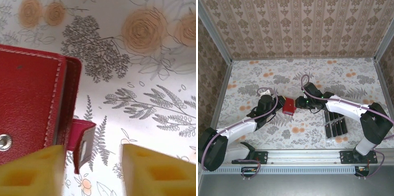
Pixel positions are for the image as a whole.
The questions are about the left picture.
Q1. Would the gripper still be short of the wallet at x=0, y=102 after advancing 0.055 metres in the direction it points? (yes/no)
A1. No

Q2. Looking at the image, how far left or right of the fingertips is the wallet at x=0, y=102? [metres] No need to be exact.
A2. Left by 0.05 metres

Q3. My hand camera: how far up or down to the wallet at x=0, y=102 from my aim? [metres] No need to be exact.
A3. Up by 0.01 metres

